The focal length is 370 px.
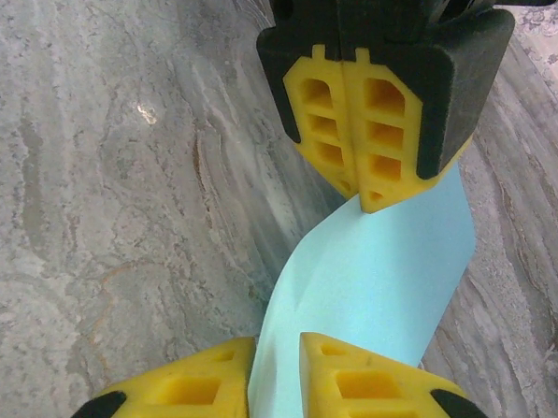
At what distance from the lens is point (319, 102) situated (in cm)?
10.4

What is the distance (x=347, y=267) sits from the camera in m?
0.138

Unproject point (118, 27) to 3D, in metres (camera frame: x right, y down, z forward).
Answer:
(-0.067, -0.075, 0.151)

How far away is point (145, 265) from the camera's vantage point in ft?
0.398

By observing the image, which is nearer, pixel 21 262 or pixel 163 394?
pixel 163 394

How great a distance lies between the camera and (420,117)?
0.281ft

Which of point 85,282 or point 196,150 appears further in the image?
point 196,150

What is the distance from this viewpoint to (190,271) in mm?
129

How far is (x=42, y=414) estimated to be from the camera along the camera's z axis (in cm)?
9.3

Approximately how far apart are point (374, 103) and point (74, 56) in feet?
0.373

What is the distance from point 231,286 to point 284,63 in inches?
3.14

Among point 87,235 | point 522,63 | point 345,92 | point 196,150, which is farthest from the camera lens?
point 522,63

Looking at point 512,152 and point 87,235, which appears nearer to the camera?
point 87,235

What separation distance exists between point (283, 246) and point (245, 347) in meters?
0.074

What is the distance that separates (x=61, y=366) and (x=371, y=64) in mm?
112

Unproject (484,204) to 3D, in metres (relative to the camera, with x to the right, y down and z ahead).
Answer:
(0.150, -0.003, 0.266)

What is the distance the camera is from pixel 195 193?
0.465ft

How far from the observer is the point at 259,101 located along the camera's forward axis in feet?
0.589

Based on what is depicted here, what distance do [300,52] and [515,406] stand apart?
22.2cm

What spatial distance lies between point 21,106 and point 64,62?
0.083ft

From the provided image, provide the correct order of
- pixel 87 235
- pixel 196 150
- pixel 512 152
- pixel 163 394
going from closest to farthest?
1. pixel 163 394
2. pixel 87 235
3. pixel 196 150
4. pixel 512 152

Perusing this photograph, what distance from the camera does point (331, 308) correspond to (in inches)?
5.20

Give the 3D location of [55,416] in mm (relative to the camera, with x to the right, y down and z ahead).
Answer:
(-59, 55, 94)
